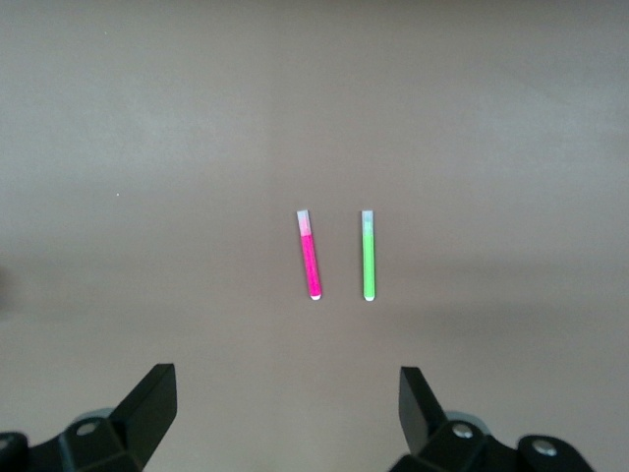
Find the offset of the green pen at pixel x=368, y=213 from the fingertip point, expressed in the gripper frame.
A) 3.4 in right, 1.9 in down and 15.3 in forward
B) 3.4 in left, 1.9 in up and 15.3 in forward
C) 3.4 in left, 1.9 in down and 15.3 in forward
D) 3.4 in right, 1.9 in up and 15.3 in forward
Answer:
D
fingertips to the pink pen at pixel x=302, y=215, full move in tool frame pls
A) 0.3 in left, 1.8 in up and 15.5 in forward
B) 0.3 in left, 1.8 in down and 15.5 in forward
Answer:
A
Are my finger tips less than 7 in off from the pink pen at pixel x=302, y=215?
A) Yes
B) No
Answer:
B
